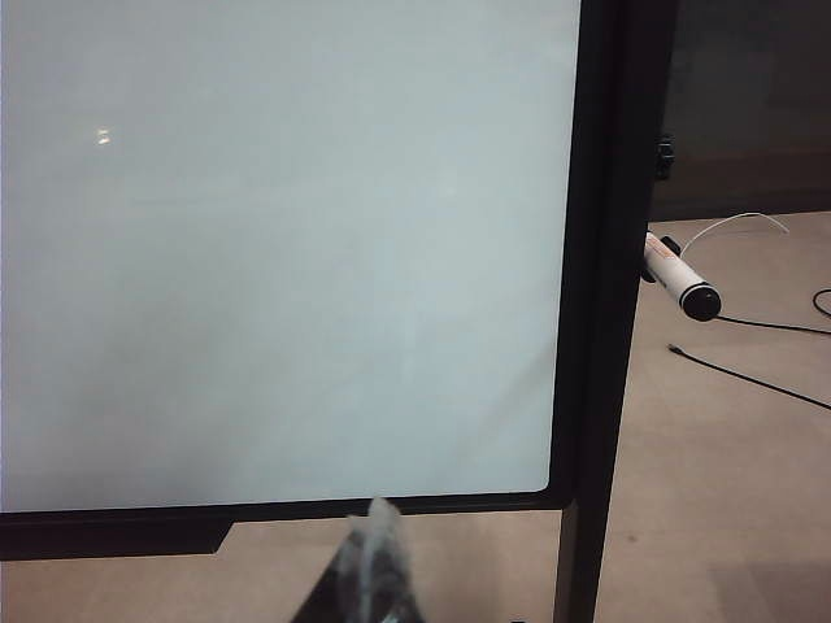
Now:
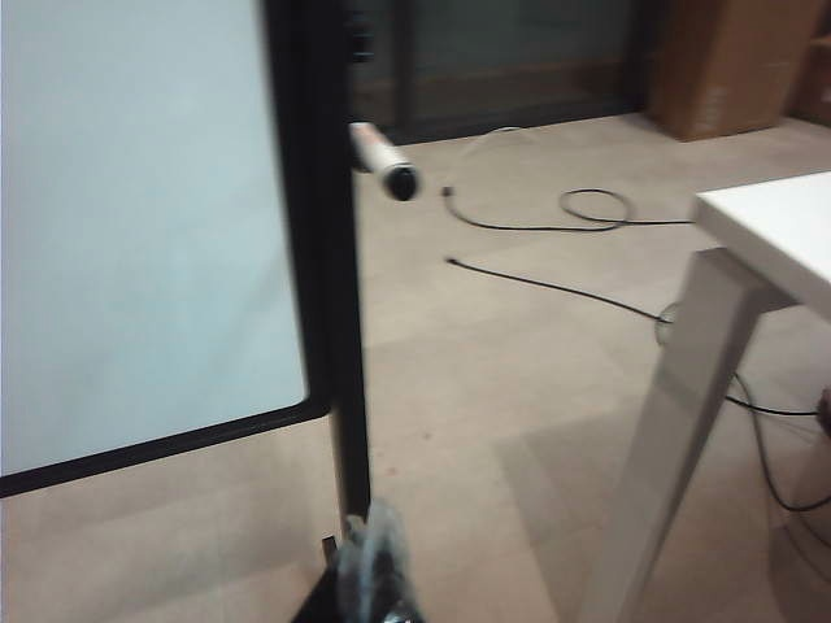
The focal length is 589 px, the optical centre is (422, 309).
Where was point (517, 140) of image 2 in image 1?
[761, 227]
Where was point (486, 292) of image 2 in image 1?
[712, 390]
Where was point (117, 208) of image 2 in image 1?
[422, 296]
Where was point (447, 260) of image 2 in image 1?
[669, 348]
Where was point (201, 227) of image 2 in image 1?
[486, 318]
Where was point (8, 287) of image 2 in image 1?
[326, 350]
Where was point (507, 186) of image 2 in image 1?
[746, 275]
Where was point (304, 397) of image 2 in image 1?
[545, 488]
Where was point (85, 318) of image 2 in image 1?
[376, 384]
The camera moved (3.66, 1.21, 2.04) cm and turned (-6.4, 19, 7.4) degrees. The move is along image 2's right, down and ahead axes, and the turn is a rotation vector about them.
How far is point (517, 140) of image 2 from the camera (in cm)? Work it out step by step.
In image 1: (761, 227)
Lens distortion: small
Without the rotation = (761, 227) rotated by (6.4, -19, -7.4) degrees = (525, 144)
Parallax in x = 525 - 517 = 8 px, too small to triangulate
Depth by eye: about 252.8 cm
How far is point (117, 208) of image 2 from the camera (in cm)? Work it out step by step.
In image 1: (422, 296)
Lens distortion: small
Without the rotation = (422, 296) rotated by (6.4, -19, -7.4) degrees = (212, 240)
Parallax in x = 212 - 117 = 95 px
Pixels from centre = 212 - 422 = -210 px
Depth = (focal length * move right - pixels from centre * move ahead) / parallax = (589 * 3.66 - (-210) * 2.04) / 95 = (2155.74 - (-428.4)) / 95 = 2584.14 / 95 = 27.2 cm
